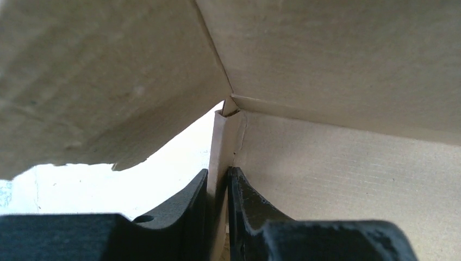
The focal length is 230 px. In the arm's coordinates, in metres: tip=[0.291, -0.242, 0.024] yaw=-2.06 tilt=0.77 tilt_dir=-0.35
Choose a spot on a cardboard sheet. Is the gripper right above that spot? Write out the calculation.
Cardboard sheet: pixel (331, 172)
Where the gripper would land: (221, 170)
Error right in the picture ≈ 0.069 m
Error up in the picture ≈ 0.000 m
Picture right, in the arm's axes = (cos(yaw), sin(yaw)) = (cos(-2.06), sin(-2.06)) = (-0.470, -0.883)
Picture up, in the arm's axes = (-sin(yaw), cos(yaw)) = (0.883, -0.470)
Move = error right * picture right + error up * picture up = 0.069 * (-0.470, -0.883) + 0.000 * (0.883, -0.470) = (-0.032, -0.061) m
Goal = tip + move = (0.291, -0.242) + (-0.032, -0.061) = (0.259, -0.303) m
Length of the move = sqrt((-0.032)^2 + (-0.061)^2) = 0.069 m
Lined up (within 0.02 m)? 0.069 >= 0.02, so no
